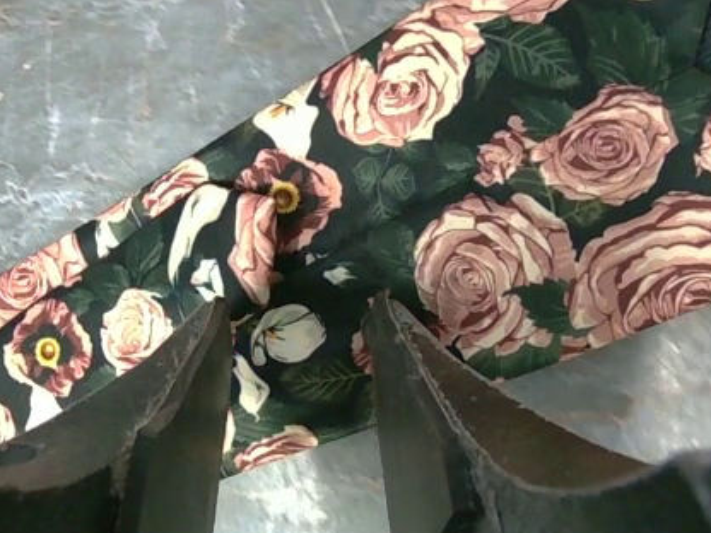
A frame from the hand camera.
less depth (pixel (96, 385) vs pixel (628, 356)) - pixel (628, 356)
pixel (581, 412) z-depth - 0.146 meters
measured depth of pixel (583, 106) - 0.134 meters
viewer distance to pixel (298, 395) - 0.154 meters
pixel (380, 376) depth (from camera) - 0.136 meters
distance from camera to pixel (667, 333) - 0.141 meters
